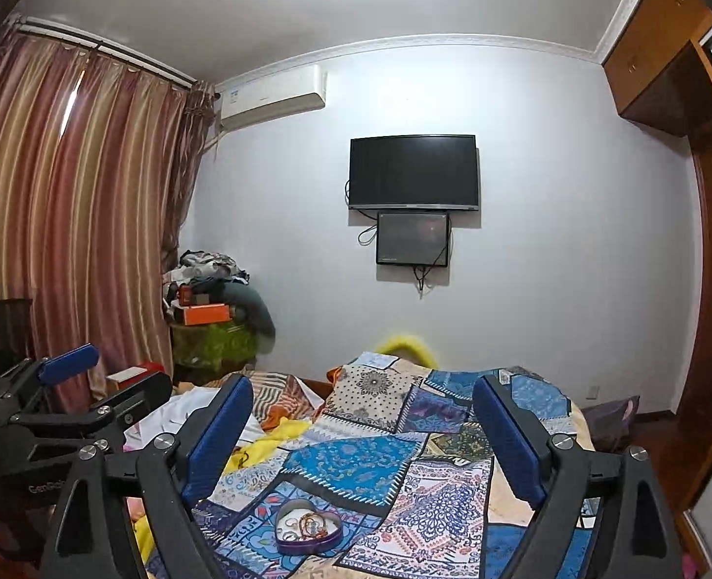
<question>Tell me the distance from the viewpoint to the point at (112, 177). Tell me briefly.</question>
<answer>Roughly 1.37 m from the viewpoint.</answer>
<question>Estimate depth: the point at (410, 313). Tell me briefly.</question>
<answer>About 1.70 m.</answer>
<question>How far does the point at (428, 102) lie from the point of view of this shot? Tell me briefly.</question>
<answer>The depth is 1.56 m.</answer>
